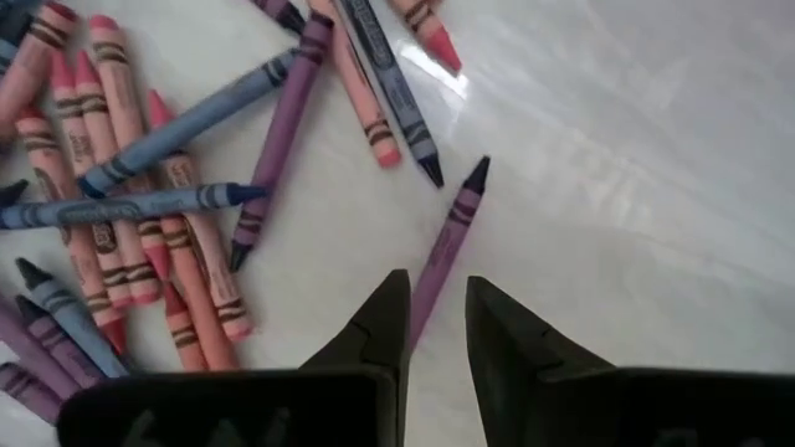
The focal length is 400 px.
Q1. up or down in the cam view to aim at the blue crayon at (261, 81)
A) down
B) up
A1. B

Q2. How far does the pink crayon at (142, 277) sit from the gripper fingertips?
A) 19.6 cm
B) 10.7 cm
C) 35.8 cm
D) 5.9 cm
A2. B

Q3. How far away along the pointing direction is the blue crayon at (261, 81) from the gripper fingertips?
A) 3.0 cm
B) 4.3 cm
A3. B

